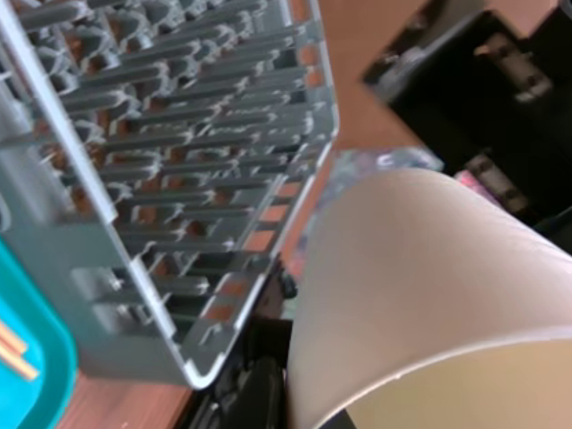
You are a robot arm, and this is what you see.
Which lies at a shorter distance from the camera: the spot at pixel (454, 272) or the spot at pixel (349, 134)?
Answer: the spot at pixel (454, 272)
Give me the direct distance from the spot at pixel (489, 261) to the spot at pixel (134, 426). In cm, please.
Answer: 41.6 cm
The spot at pixel (163, 15) or the spot at pixel (221, 55), which one's closer?
Answer: the spot at pixel (163, 15)
The spot at pixel (134, 426) or the spot at pixel (489, 261), farther from camera?
Answer: the spot at pixel (134, 426)
Is the spot at pixel (524, 196) out past 30 cm from the camera? Reply YES or NO.
Answer: NO
Estimate the distance that separates the spot at pixel (221, 55) and the spot at pixel (524, 196). In cm, please.
Answer: 42.1 cm
If I drew a straight line from the spot at pixel (163, 15) to the spot at pixel (454, 272), how long would it be, in cm?
Answer: 42.1 cm
